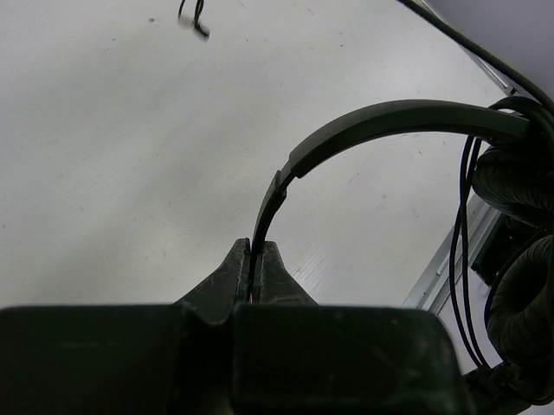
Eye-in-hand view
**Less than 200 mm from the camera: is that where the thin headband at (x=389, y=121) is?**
Yes

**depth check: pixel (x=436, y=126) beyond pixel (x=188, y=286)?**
No

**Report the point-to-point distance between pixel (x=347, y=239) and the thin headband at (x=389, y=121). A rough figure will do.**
About 337 mm

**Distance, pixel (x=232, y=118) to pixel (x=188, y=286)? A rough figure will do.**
About 209 mm

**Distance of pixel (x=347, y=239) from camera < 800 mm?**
Yes

